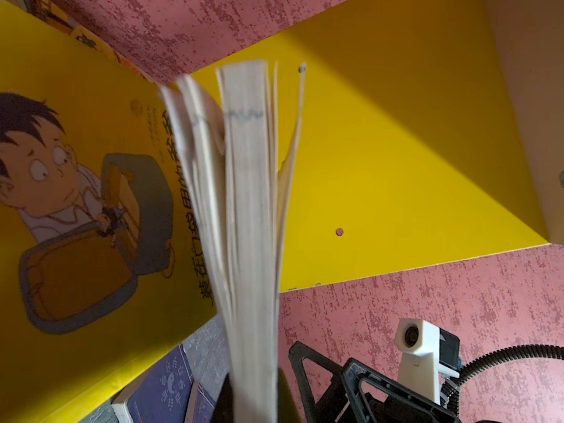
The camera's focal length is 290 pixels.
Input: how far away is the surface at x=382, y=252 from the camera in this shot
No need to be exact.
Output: The surface at x=382, y=252 sits 23 centimetres from the camera.
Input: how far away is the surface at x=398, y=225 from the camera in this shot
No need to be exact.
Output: The surface at x=398, y=225 sits 22 centimetres from the camera.
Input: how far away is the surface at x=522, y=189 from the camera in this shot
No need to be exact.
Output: The surface at x=522, y=189 sits 21 centimetres from the camera.
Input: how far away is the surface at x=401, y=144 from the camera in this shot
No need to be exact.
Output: The surface at x=401, y=144 sits 22 centimetres from the camera.
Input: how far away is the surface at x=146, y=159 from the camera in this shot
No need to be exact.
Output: The surface at x=146, y=159 sits 16 centimetres from the camera.
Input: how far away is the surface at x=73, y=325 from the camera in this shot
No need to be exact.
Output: The surface at x=73, y=325 sits 10 centimetres from the camera.
